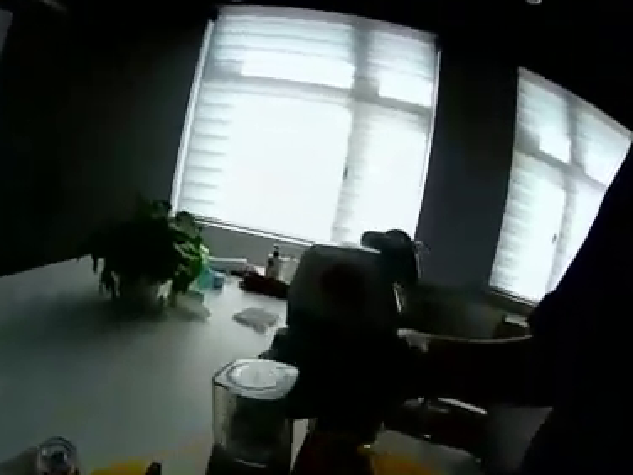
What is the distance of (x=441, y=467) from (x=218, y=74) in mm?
2802

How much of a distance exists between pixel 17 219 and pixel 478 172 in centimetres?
374.9

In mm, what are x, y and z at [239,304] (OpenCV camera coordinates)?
(-288, 249, 1303)

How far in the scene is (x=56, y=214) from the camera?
8.304 ft

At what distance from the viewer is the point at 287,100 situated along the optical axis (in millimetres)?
2480

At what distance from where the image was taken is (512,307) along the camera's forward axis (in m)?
2.460

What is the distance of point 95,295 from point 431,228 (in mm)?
2123

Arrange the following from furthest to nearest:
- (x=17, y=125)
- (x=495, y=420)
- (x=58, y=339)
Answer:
(x=17, y=125) > (x=495, y=420) > (x=58, y=339)

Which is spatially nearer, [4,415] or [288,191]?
[4,415]

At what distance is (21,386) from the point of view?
1.492 feet

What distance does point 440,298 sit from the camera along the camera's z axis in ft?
7.330

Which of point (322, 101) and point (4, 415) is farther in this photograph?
point (322, 101)

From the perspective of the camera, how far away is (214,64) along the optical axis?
97.79 inches

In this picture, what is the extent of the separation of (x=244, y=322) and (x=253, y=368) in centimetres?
102.9

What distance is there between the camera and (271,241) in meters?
2.506

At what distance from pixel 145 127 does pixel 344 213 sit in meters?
1.647

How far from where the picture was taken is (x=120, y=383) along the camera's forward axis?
593mm

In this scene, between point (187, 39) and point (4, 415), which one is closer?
point (4, 415)

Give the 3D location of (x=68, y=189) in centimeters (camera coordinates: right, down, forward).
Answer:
(-209.5, -50.3, 251.5)

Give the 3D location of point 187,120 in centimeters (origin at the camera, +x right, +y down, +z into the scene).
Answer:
(-92.5, -91.1, 246.0)

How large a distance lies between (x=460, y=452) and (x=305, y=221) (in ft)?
5.947

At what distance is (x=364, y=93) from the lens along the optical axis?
8.018ft

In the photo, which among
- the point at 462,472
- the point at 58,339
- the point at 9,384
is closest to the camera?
the point at 9,384
